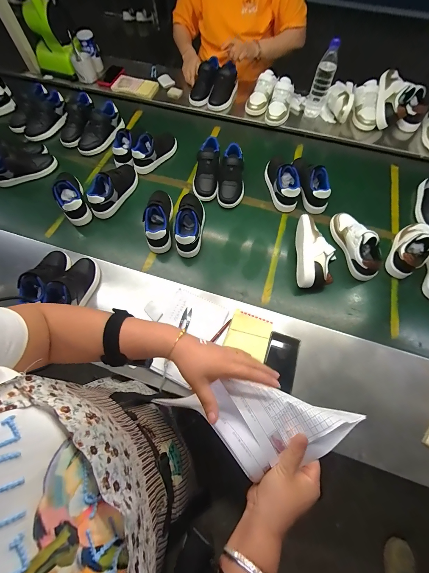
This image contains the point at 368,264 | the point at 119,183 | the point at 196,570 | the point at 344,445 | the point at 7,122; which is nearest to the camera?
the point at 196,570

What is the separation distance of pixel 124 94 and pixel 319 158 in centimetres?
87.4

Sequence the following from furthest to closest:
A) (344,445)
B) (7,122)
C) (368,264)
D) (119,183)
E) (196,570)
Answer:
(7,122), (119,183), (368,264), (344,445), (196,570)

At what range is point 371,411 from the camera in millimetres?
558

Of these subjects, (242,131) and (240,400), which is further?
(242,131)

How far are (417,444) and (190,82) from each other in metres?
1.418

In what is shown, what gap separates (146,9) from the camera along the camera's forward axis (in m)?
1.437

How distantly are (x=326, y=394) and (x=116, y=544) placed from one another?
51.9 cm

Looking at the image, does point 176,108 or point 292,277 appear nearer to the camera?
point 292,277

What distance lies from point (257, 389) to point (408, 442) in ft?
1.475

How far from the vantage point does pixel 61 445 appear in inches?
7.03

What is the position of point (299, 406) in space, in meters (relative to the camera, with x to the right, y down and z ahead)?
(0.116, 0.163, 0.328)

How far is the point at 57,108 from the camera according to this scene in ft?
3.065

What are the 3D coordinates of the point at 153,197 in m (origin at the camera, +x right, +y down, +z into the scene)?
(-0.197, -0.287, 0.780)

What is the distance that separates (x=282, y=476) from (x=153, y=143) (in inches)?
37.70

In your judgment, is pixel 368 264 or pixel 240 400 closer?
pixel 240 400

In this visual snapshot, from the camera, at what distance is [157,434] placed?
361mm

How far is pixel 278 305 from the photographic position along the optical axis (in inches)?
26.94

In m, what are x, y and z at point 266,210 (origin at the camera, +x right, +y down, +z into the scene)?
(0.175, -0.258, 0.821)

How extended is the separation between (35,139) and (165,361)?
39.00 inches

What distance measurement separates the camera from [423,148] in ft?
2.912

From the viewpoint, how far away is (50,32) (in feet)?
3.324

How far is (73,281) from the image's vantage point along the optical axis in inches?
24.22
